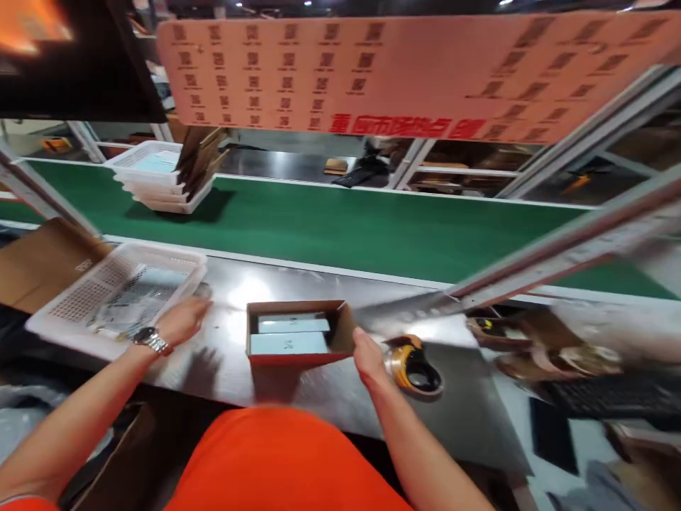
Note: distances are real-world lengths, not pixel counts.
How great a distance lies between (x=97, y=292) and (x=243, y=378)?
1.861 feet

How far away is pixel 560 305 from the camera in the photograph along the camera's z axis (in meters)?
0.96

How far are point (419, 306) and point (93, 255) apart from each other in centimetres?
116.4

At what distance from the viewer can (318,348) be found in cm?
55.2

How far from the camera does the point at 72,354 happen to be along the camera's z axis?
50.7 centimetres

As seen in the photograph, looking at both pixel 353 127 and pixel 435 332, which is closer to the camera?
pixel 353 127

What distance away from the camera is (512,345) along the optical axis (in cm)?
98.8

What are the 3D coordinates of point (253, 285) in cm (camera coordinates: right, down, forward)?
(-34.5, 16.4, 85.1)

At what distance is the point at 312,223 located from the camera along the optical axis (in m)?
1.32

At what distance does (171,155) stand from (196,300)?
103.2 centimetres

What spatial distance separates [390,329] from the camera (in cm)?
86.3

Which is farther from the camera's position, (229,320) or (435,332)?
(435,332)

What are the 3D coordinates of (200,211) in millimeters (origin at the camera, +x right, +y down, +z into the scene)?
(-760, -326, 1068)

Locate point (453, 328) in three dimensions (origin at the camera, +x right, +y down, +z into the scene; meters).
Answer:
(0.346, 0.324, 0.938)

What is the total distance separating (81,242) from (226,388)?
0.72 m

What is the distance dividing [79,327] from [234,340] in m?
0.45

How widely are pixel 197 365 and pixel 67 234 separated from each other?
64.7 cm

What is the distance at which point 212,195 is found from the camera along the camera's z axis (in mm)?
1095

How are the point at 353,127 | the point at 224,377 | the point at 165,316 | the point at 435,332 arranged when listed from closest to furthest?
the point at 165,316, the point at 353,127, the point at 224,377, the point at 435,332

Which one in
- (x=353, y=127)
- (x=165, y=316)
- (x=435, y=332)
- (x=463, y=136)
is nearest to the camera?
(x=165, y=316)

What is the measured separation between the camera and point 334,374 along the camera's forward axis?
0.66 metres

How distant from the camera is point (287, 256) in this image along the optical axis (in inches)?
48.77
